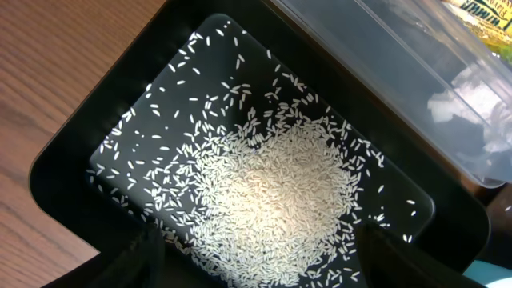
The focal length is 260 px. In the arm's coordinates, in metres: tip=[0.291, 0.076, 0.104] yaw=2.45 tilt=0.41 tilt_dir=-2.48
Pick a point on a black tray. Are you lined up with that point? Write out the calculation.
Black tray: pixel (452, 238)
Spot straight below the gripper: (243, 179)
Gap right in the image ~ 0.162 m
Gap up in the image ~ -0.044 m
Image right, in the arm's axes = (cos(yaw), sin(yaw)) = (cos(2.45), sin(2.45)) = (-0.770, 0.638)
Image up, in the arm's axes = (-sin(yaw), cos(yaw)) = (-0.638, -0.770)
Move = gap right * image right + gap up * image up = 0.162 * (-0.770, 0.638) + (-0.044) * (-0.638, -0.770) = (-0.097, 0.137) m
New position = tip + move = (0.291, 0.076) + (-0.097, 0.137) = (0.194, 0.213) m
Length of the move = sqrt((-0.097)**2 + 0.137**2) = 0.168 m
Lined up (within 0.02 m)? 0.168 >= 0.02, so no
